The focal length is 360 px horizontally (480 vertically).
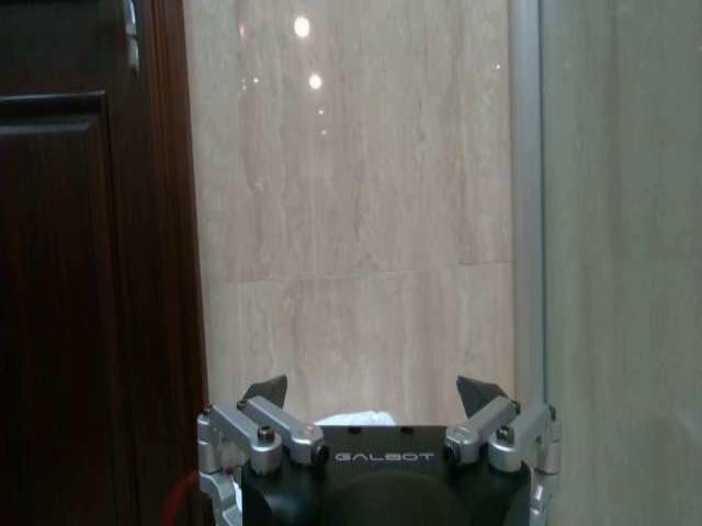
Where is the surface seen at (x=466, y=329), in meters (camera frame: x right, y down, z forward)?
(0.178, 0.073, 0.578)

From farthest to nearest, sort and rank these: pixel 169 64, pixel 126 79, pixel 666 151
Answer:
pixel 126 79, pixel 169 64, pixel 666 151

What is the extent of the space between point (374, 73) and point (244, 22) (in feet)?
0.684

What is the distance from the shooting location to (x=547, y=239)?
0.534 m

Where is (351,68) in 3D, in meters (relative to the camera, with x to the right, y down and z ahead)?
(-0.010, -0.235, 0.551)

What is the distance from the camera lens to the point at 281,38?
0.543 m

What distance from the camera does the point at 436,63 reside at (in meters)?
0.557

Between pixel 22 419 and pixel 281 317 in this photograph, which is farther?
pixel 22 419

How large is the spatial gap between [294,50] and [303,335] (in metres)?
0.333

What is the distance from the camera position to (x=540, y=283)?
538 mm

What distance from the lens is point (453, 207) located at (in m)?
0.569

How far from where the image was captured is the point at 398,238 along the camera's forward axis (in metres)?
0.567

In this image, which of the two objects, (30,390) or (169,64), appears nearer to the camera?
(169,64)

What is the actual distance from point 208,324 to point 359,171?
0.981 feet

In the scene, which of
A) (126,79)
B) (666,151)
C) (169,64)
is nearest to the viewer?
(666,151)

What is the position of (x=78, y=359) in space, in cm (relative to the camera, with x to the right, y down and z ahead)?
(-51.9, 12.6, 65.0)

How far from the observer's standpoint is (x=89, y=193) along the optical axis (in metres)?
0.634

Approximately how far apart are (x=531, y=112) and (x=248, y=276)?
0.472m

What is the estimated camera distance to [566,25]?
516mm

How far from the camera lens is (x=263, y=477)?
0.121 metres

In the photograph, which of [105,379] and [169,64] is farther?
[105,379]

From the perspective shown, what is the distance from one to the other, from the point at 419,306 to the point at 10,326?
2.424 feet

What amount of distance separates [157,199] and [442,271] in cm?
44.8
